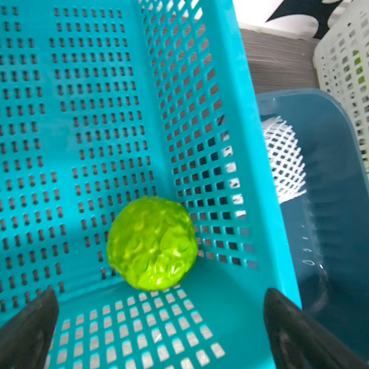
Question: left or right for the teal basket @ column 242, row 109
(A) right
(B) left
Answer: A

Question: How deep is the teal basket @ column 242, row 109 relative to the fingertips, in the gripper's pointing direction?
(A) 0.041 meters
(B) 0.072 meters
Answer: B

